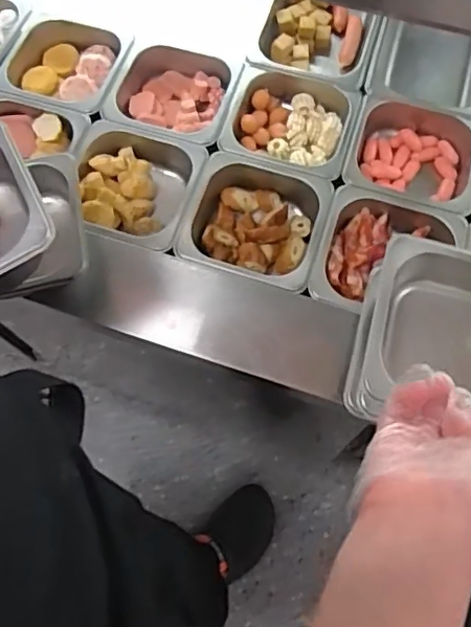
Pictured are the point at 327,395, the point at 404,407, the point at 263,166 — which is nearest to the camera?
the point at 404,407

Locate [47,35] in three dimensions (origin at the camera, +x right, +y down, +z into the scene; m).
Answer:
(-0.299, -0.441, 0.930)

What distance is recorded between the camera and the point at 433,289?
656 millimetres

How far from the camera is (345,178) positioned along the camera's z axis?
814mm

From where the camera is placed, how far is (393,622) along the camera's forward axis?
0.348 meters

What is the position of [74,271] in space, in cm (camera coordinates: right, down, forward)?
(-17.7, -5.1, 70.2)

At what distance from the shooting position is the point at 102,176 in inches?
32.85

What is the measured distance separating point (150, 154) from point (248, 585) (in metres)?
0.944

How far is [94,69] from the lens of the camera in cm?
90.4

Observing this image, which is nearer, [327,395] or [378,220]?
[327,395]

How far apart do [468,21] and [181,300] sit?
46.0cm

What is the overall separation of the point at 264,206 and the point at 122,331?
10.05 inches

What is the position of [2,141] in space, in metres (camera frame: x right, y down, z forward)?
(-0.223, -0.166, 0.584)

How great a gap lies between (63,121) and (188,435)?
0.832 metres

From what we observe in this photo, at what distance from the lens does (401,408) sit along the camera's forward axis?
0.431m

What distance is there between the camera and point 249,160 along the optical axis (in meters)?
0.820

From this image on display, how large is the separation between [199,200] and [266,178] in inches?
3.89

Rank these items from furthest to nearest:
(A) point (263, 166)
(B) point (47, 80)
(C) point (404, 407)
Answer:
(B) point (47, 80) → (A) point (263, 166) → (C) point (404, 407)

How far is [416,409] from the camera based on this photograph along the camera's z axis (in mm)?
430

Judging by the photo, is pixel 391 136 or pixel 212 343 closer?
pixel 212 343

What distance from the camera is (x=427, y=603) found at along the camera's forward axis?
345 mm

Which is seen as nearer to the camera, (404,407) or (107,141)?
(404,407)

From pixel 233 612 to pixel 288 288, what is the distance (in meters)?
0.874
